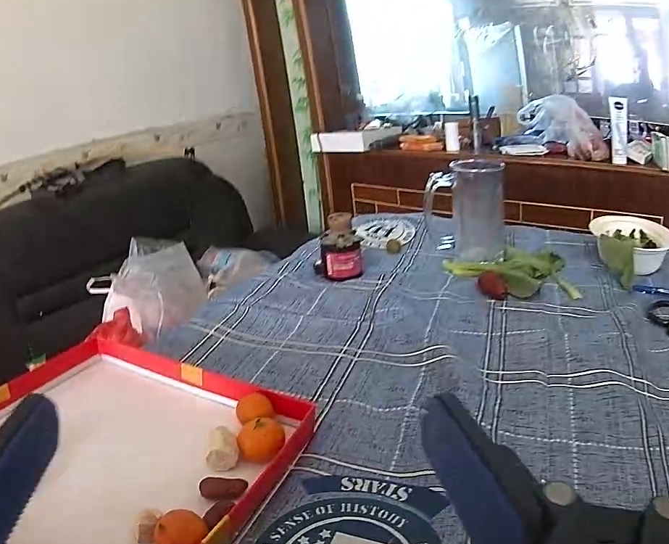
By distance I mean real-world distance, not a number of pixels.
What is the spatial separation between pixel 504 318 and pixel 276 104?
137.4 cm

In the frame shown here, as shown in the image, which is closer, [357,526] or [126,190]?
[357,526]

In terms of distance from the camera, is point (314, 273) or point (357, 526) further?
point (314, 273)

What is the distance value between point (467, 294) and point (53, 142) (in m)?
1.311

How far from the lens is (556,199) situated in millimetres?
1017

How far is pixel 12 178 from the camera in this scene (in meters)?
1.086

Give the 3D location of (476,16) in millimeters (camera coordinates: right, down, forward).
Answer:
(476, -765, 1164)

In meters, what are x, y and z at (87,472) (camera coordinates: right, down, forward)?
(-0.178, 0.153, 0.272)

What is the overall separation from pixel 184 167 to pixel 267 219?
1.858 feet

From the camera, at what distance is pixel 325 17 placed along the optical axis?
139.7 centimetres

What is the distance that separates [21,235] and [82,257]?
7.36 inches

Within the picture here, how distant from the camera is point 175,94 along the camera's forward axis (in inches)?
60.10

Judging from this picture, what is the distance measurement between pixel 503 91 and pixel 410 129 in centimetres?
34.1

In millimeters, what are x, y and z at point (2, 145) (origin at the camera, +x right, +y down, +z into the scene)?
(-992, -402, 1047)

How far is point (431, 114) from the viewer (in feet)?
4.613

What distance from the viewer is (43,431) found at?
0.084 meters

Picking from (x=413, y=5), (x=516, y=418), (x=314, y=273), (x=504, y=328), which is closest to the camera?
(x=516, y=418)

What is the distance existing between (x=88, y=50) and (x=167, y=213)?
2.146 feet

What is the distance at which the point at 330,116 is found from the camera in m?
1.487

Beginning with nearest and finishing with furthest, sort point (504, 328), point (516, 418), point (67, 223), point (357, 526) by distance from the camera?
1. point (357, 526)
2. point (516, 418)
3. point (504, 328)
4. point (67, 223)

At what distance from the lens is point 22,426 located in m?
0.076

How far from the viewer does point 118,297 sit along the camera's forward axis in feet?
2.957

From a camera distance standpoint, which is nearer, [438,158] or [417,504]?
[417,504]
